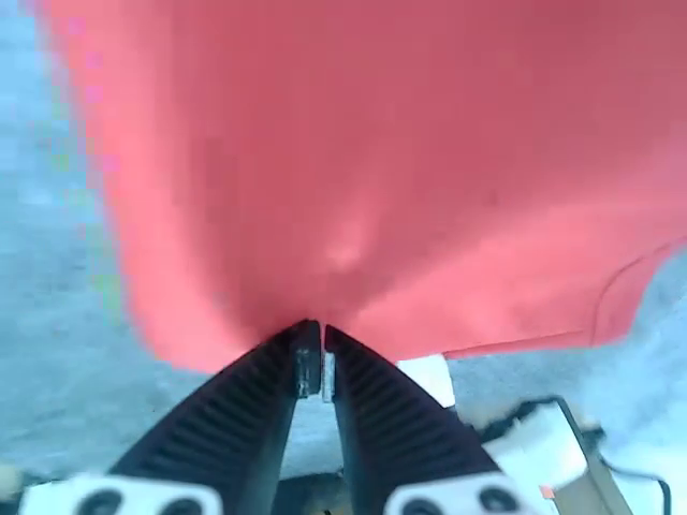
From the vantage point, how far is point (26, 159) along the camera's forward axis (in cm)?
10.9

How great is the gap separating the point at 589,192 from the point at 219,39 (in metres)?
0.11

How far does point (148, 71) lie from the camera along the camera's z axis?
0.330 feet

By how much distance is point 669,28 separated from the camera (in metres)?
0.11

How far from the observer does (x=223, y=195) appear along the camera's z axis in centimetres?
12.5

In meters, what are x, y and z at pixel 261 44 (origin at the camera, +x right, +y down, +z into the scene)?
(-0.019, -0.044, 0.101)

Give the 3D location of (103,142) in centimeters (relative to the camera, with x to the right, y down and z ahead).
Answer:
(-5.6, -2.6, 11.0)

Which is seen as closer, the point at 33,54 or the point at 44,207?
the point at 33,54

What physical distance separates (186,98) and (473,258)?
9.6 centimetres

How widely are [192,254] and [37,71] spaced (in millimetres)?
55

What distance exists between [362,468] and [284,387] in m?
0.03

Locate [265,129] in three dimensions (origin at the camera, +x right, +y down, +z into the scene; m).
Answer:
(-0.021, -0.031, 0.115)

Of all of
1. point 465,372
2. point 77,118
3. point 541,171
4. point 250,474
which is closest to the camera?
point 250,474

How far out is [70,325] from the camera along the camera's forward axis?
149 mm

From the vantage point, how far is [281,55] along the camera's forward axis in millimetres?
103

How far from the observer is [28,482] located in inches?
8.04

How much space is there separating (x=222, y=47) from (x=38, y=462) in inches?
7.46

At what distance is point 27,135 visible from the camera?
4.14 inches

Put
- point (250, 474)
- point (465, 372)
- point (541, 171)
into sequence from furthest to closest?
point (465, 372) → point (541, 171) → point (250, 474)

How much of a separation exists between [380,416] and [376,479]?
17 millimetres

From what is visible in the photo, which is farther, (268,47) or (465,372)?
(465,372)

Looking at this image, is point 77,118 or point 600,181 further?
point 600,181

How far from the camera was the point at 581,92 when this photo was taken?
122 mm
